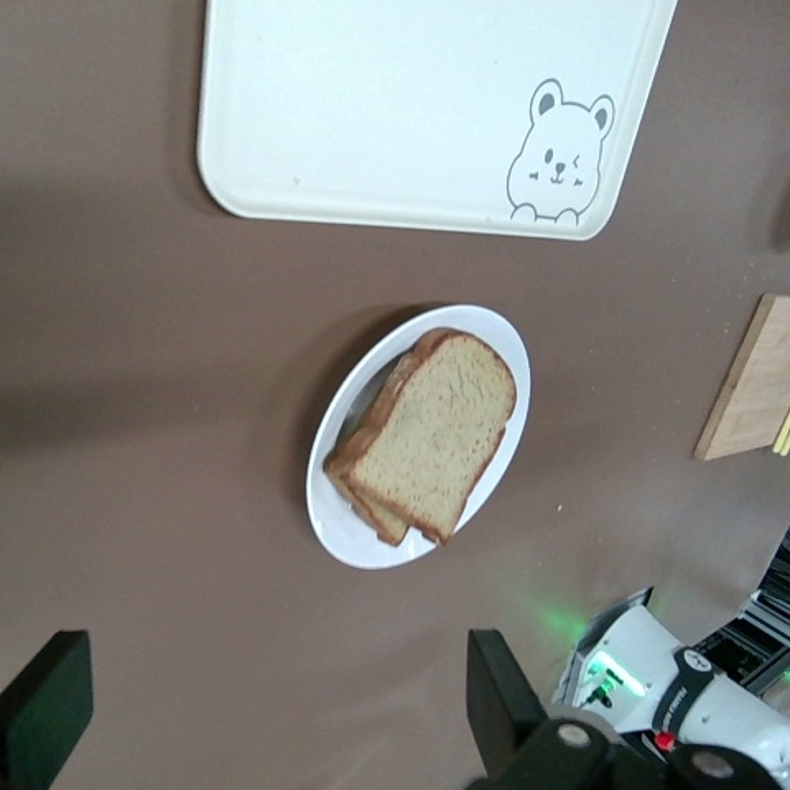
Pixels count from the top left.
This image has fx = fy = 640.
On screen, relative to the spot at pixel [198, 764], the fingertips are higher.
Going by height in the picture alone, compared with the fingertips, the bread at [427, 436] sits higher.
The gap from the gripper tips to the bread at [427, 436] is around 30.1 cm.
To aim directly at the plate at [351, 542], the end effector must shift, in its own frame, down.
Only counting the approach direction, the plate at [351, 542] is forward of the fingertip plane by 33.3 cm.
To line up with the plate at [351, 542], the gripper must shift right.
